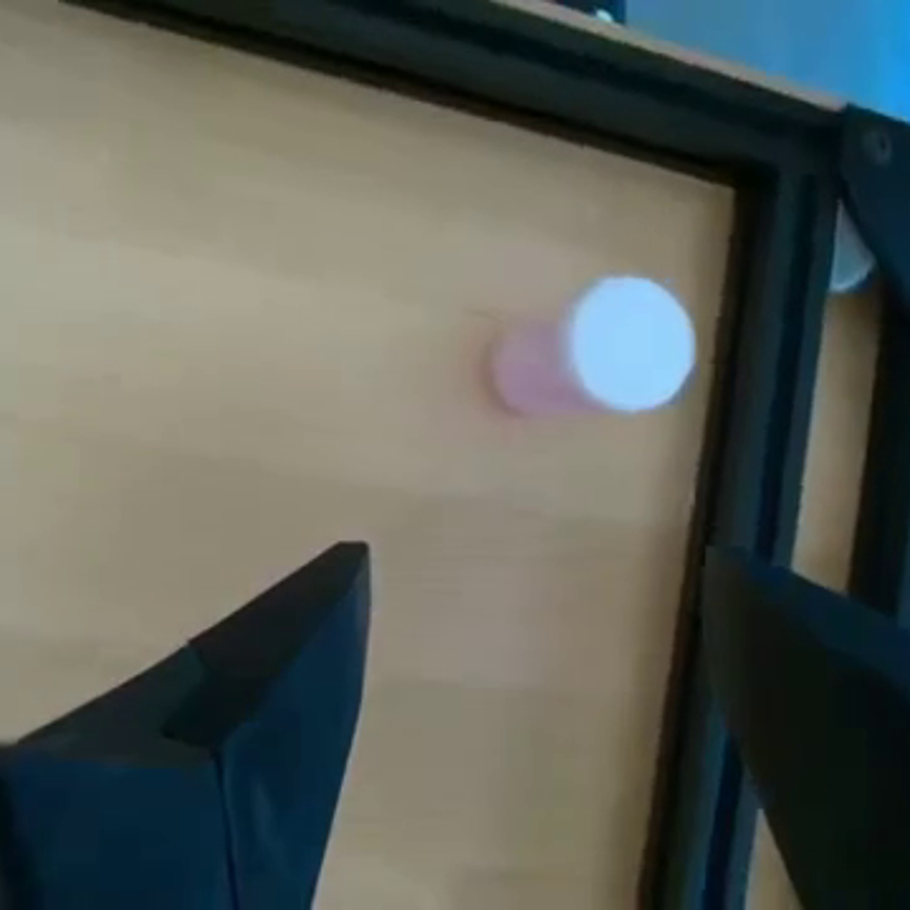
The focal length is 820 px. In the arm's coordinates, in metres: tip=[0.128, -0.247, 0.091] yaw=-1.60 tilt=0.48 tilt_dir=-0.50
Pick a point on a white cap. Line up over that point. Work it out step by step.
White cap: at (595, 352)
Where the gripper would land: (402, 552)
Offset right in the picture ≈ 0.028 m
Offset up in the picture ≈ 0.042 m
Picture right, in the arm's axes = (cos(yaw), sin(yaw)) = (cos(-1.60), sin(-1.60)) = (-0.029, -1.000)
Picture up, in the arm's axes = (-sin(yaw), cos(yaw)) = (1.000, -0.029)
Move = offset right × picture right + offset up × picture up = 0.028 × (-0.029, -1.000) + 0.042 × (1.000, -0.029) = (0.041, -0.029) m
New position = tip + move = (0.128, -0.247) + (0.041, -0.029) = (0.169, -0.276) m
Distance to move = √(0.041² + (-0.029)²) = 0.050 m
Lined up already (within 0.02 m)? 0.050 ≥ 0.02, so no
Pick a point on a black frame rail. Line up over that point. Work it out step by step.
Black frame rail: at (744, 506)
Where the gripper would land: (402, 552)
Offset right in the picture ≈ 0.094 m
Offset up in the picture ≈ 0.012 m
Picture right, in the arm's axes = (cos(yaw), sin(yaw)) = (cos(-1.60), sin(-1.60)) = (-0.029, -1.000)
Picture up, in the arm's axes = (-sin(yaw), cos(yaw)) = (1.000, -0.029)
Move = offset right × picture right + offset up × picture up = 0.094 × (-0.029, -1.000) + 0.012 × (1.000, -0.029) = (0.009, -0.094) m
New position = tip + move = (0.128, -0.247) + (0.009, -0.094) = (0.137, -0.341) m
Distance to move = √(0.009² + (-0.094)²) = 0.094 m
Lined up already (within 0.02 m)? 0.094 ≥ 0.02, so no
